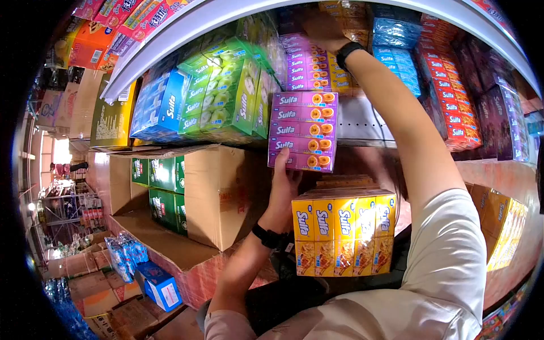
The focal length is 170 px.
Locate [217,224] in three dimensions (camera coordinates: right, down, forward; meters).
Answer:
(-0.147, 0.107, 0.341)

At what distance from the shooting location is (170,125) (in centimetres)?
24.6

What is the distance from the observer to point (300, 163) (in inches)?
12.84

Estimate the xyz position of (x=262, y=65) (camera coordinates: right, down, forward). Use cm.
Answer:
(-4.9, -21.9, 29.9)

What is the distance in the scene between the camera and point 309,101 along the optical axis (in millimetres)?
306

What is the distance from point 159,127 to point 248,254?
29.8cm

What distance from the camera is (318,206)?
0.781 ft

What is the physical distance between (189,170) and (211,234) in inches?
6.27

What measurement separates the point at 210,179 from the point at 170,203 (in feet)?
0.680

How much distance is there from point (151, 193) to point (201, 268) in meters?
0.657

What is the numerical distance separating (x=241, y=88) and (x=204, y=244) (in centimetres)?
35.0

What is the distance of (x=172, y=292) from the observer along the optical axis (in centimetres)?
86.8

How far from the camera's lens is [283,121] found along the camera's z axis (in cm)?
32.7

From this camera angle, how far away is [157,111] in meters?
0.218

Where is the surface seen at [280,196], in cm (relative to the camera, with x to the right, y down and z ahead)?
(-1.1, 4.5, 33.9)

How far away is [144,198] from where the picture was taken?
45.6 cm

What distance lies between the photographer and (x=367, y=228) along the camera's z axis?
21.7cm
